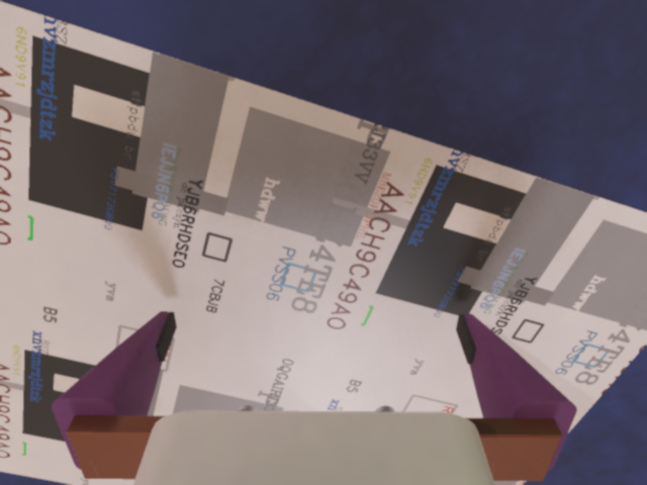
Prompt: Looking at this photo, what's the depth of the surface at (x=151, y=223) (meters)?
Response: 0.165 meters

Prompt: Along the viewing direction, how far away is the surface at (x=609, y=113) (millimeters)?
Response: 146 millimeters

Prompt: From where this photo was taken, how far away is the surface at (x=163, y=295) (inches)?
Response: 7.1 inches

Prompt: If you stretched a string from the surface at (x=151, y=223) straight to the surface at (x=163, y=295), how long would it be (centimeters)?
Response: 3.0 centimeters

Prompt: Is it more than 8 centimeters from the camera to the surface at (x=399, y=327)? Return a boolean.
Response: true

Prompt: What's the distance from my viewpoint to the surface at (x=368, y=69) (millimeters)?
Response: 140 millimeters

